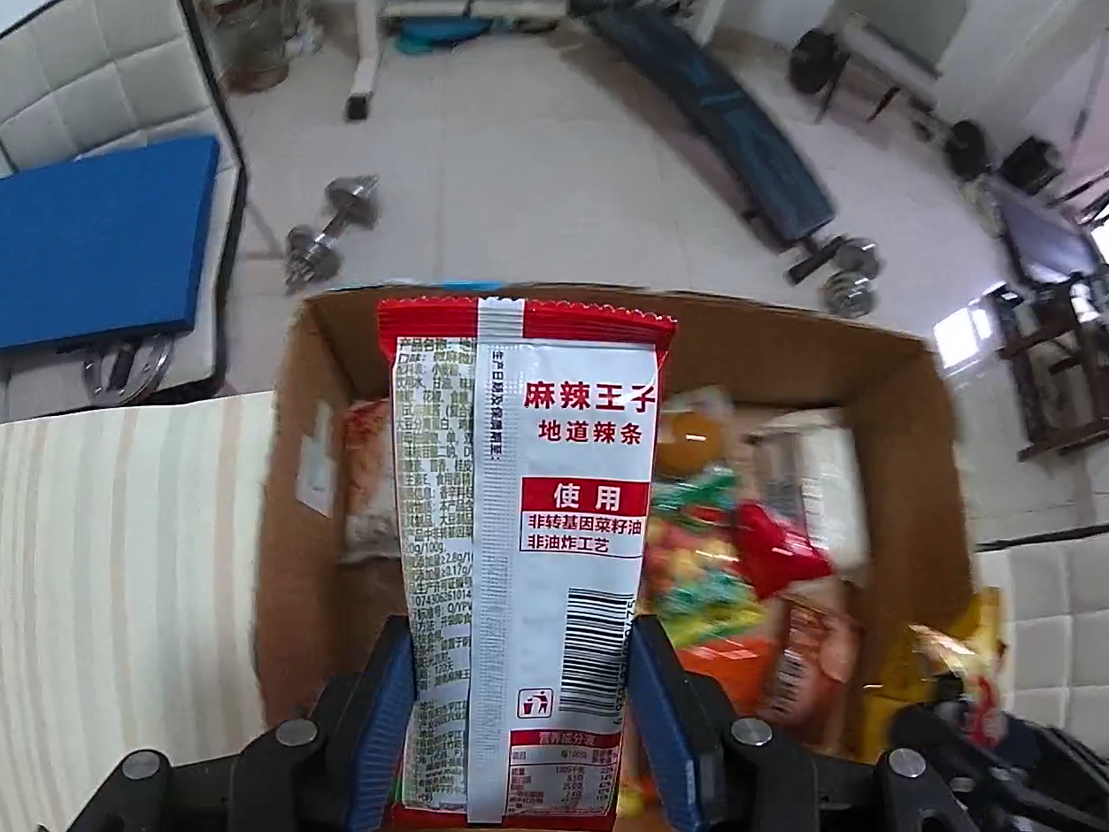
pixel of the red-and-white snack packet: column 525, row 558
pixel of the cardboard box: column 928, row 451
